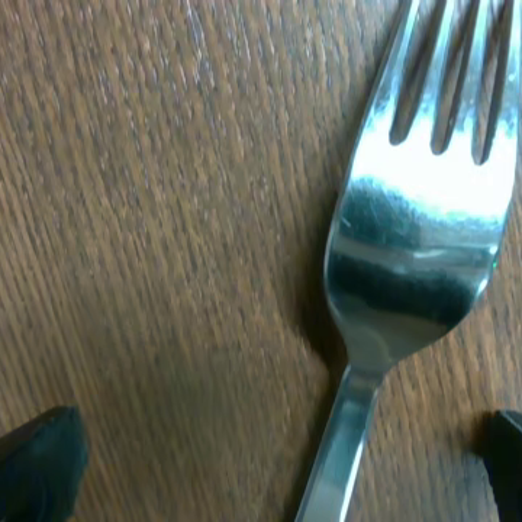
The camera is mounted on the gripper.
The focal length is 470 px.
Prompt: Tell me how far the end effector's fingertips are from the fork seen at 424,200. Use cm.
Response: About 5.4 cm from the fork seen at 424,200.

